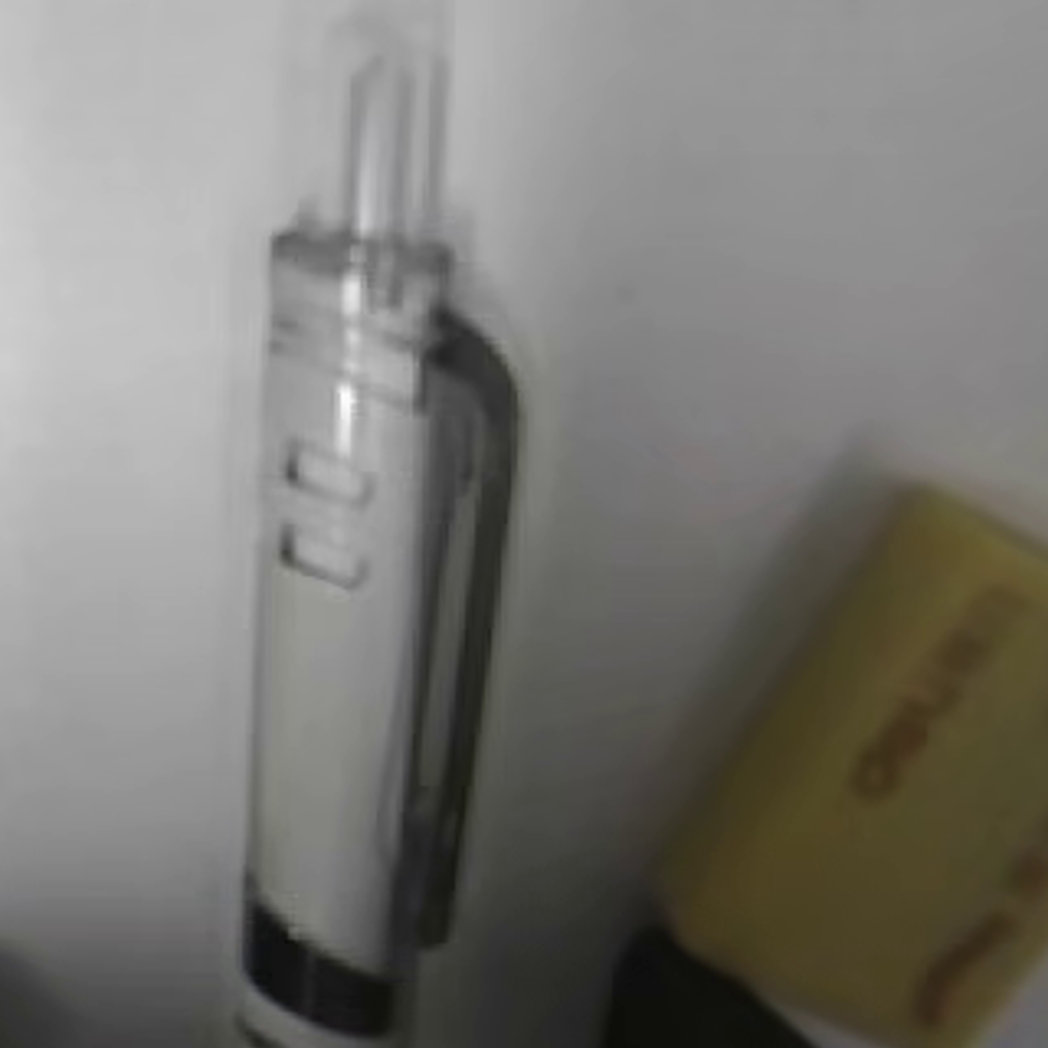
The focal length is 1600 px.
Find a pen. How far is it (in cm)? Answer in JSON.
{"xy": [388, 401], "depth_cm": 8.8}
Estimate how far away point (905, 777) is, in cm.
9.6
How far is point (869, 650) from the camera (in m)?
0.096
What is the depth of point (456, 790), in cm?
10.5
